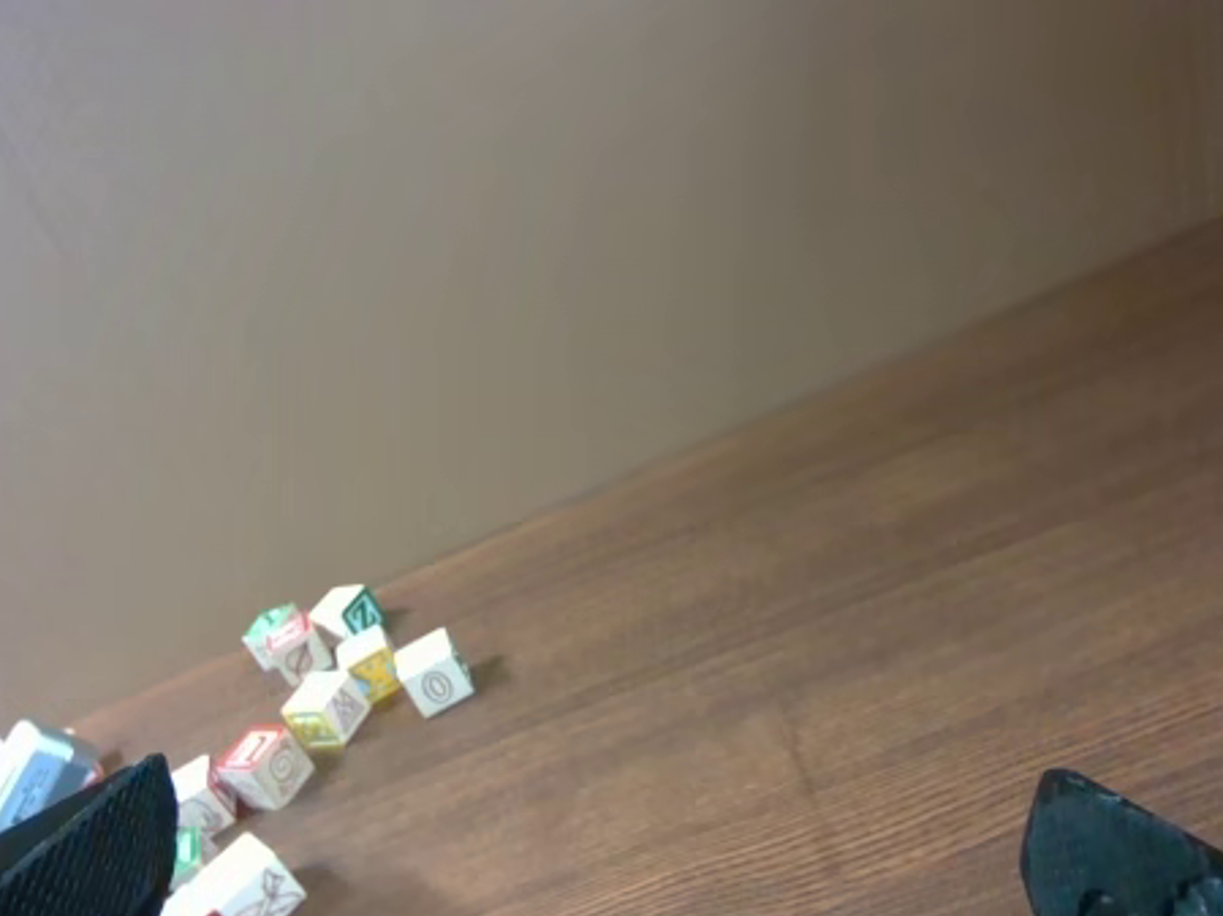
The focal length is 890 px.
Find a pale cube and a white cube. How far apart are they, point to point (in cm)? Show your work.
Pale cube: pixel (327, 708), depth ≈ 47.3 cm
White cube: pixel (430, 667), depth ≈ 46.1 cm
Difference in the image plane ≈ 6.3 cm
Depth difference = 47.3 - 46.1 = 1.2 cm
Straight-line distance = √(difference in the image plane² + depth difference²) = √(6.3² + 1.2²) = 6.4 cm
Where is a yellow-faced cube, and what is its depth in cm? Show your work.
Location: (365, 653)
Edges: (353, 634), (389, 695)
Apparent span = √((389 - 353)² + (695 - 634)²) = 71 px
Real span ≈ 4.1 cm
Depth = focal length · real span / apparent span = 890 · 4.1 / 71 = 51.4 cm
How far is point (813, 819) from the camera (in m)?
0.312
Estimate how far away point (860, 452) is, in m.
0.524
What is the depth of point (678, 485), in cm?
58.7
